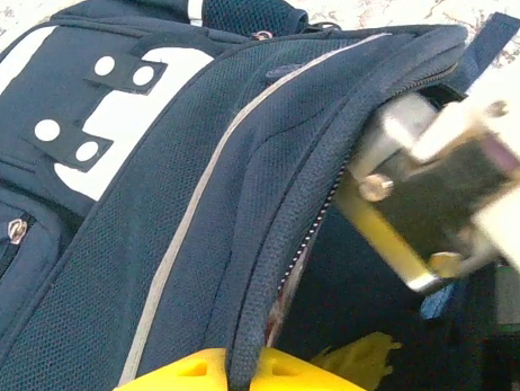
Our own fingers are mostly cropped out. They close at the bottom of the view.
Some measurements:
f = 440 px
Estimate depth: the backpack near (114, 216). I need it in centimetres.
20.5 cm
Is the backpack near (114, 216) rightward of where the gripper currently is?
no
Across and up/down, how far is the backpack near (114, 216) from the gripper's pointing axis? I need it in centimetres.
5.3 cm to the left and 2.2 cm down
